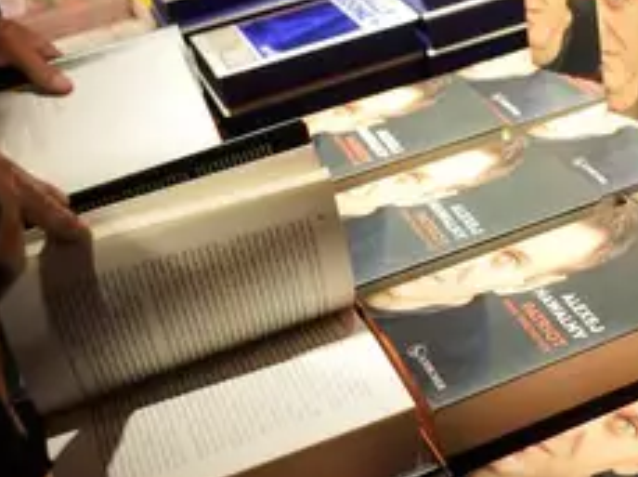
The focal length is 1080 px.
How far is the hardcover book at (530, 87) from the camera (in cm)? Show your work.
Endpoints: (458, 72), (602, 100)
Real span ≈ 20.3 cm
Apparent span = sqrt((602 - 458)^2 + (100 - 72)^2) = 147 px
Depth = focal length * real span / apparent span = 1080 * 20.3 / 147 = 149.1 cm
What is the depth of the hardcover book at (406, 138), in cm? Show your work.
Endpoints: (315, 156), (486, 97)
Real span ≈ 24.0 cm
Apparent span = sqrt((486 - 315)^2 + (156 - 97)^2) = 181 px
Depth = focal length * real span / apparent span = 1080 * 24.0 / 181 = 143.2 cm
